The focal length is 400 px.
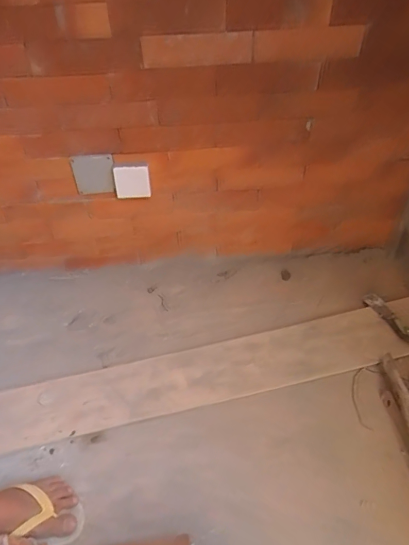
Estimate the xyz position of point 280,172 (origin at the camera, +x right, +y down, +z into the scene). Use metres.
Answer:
(0.192, -0.250, 1.010)

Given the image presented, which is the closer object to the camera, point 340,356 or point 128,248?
point 340,356

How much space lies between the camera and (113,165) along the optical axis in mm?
984

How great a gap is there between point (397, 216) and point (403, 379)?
423 mm

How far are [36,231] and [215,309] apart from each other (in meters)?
0.539

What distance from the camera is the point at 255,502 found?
0.742 m

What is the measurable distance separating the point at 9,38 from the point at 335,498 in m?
1.080

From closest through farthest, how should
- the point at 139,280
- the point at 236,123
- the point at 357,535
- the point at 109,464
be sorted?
the point at 357,535 → the point at 109,464 → the point at 236,123 → the point at 139,280

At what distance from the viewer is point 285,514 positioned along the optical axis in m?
0.725

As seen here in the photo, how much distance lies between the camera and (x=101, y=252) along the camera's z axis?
3.814 ft

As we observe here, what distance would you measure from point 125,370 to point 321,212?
664 millimetres

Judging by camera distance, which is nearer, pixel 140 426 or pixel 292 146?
pixel 140 426

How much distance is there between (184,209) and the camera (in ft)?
3.529

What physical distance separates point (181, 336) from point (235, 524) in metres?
0.460

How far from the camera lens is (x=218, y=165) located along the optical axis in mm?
988

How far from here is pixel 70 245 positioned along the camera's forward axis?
1.144 meters

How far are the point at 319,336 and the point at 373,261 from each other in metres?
0.290

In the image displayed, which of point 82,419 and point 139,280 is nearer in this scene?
point 82,419

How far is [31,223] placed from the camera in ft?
3.585

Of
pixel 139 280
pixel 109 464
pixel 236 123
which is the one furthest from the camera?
pixel 139 280

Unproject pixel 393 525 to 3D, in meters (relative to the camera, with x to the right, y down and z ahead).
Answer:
(0.328, 0.439, 0.698)

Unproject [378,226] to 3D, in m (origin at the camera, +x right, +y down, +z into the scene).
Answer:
(0.469, -0.124, 1.083)

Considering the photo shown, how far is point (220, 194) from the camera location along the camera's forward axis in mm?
1059
